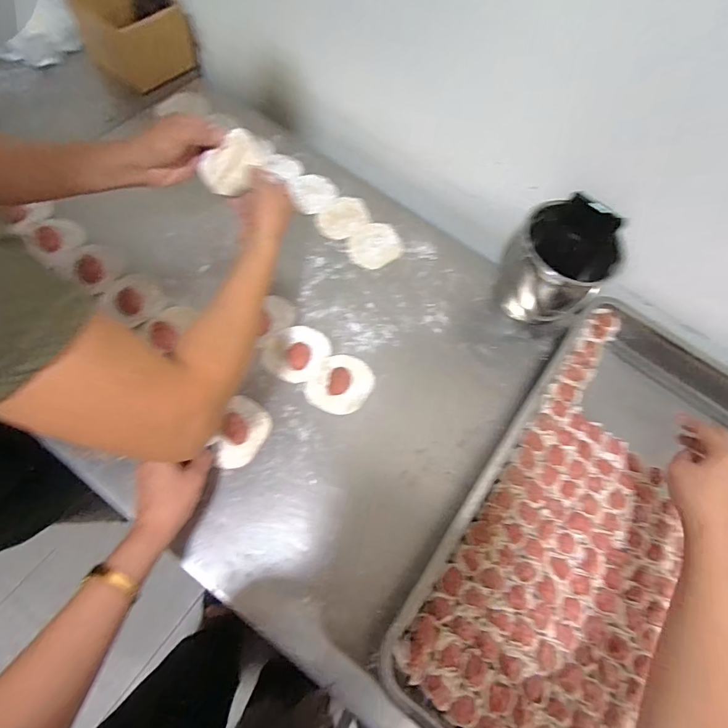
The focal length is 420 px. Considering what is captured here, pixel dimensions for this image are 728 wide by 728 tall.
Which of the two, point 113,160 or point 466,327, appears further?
point 466,327

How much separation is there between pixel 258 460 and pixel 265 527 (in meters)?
0.08

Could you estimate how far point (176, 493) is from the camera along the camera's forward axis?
426mm

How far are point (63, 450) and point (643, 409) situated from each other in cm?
79.4

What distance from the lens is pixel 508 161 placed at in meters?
0.64

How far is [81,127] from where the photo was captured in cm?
79.7

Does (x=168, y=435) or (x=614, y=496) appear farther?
(x=614, y=496)

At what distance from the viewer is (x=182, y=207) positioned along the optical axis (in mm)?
654

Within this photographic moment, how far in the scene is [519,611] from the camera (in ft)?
1.53

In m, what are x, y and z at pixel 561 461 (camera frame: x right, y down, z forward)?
(0.252, 0.124, 0.536)

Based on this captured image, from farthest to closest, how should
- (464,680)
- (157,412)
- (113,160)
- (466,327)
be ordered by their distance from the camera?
1. (466,327)
2. (113,160)
3. (464,680)
4. (157,412)

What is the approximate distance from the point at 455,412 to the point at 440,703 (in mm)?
321

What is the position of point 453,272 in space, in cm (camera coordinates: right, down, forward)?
(14.3, -14.6, 66.7)

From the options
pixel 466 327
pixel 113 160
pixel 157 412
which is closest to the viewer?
pixel 157 412

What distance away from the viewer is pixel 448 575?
0.46 meters

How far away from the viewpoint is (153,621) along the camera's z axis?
42.70 inches

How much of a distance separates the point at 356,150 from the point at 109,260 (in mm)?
427

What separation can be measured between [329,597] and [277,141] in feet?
2.36

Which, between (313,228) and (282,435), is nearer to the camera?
(282,435)

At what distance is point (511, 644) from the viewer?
17.82 inches

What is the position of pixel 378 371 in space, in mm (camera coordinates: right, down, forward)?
(20, 10, 582)

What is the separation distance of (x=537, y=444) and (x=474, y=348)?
6.37 inches

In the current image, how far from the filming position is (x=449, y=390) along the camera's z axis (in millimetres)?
590
